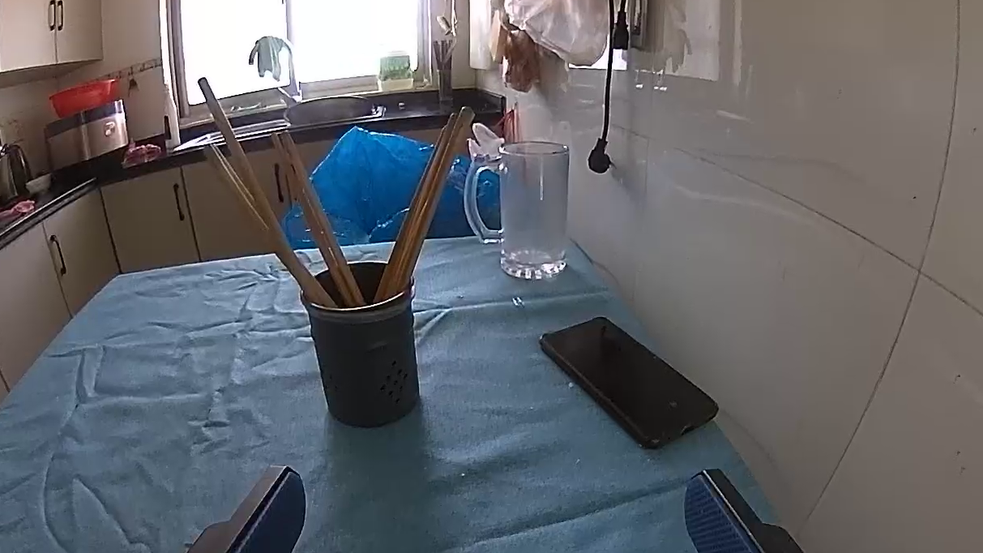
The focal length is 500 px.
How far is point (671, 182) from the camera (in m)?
0.60
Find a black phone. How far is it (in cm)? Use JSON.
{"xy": [631, 383], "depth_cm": 39.1}
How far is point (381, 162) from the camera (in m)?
0.88
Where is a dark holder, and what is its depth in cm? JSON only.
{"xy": [365, 353], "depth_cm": 32.9}
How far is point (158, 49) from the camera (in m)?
1.51
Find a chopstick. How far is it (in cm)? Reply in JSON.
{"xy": [316, 218], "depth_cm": 35.3}
